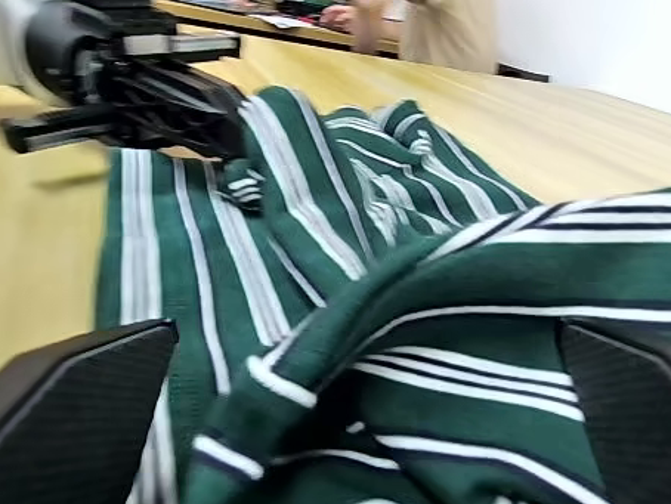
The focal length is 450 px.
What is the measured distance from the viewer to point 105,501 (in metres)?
0.072

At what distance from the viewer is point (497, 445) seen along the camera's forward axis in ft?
0.362

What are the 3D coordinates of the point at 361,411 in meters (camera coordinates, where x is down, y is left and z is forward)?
(0.044, -0.007, 0.121)

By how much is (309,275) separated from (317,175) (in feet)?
0.187

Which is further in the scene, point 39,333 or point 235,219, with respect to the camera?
point 235,219

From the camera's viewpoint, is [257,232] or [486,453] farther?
[257,232]

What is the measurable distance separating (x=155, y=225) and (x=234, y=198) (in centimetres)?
4.0

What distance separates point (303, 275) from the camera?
17.6cm

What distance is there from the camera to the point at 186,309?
15.7cm

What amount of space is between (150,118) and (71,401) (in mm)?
204

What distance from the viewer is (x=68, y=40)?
0.773ft

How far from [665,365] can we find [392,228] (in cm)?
16.0

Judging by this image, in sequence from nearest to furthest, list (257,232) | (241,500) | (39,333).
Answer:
(241,500) → (39,333) → (257,232)

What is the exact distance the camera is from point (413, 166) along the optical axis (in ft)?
1.010

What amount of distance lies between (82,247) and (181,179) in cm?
6.7

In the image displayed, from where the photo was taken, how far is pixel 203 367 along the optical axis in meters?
0.132

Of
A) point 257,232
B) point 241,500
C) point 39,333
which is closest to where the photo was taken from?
point 241,500

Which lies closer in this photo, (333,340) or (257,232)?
(333,340)

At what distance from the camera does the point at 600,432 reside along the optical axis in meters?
0.075

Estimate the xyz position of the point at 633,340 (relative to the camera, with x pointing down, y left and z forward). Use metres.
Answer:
(0.015, -0.049, 0.070)

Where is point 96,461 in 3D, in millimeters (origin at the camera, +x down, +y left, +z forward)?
(33, 37, 70)

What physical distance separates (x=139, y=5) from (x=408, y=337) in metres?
0.219

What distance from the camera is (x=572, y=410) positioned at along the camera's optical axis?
0.365 feet
